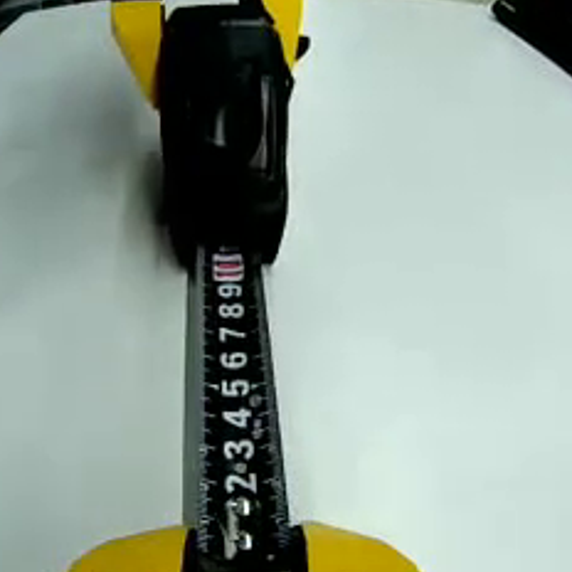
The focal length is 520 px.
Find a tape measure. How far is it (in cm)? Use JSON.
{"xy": [242, 491], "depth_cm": 12.5}
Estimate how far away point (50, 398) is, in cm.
16.1
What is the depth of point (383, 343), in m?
0.177
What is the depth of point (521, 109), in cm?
31.3
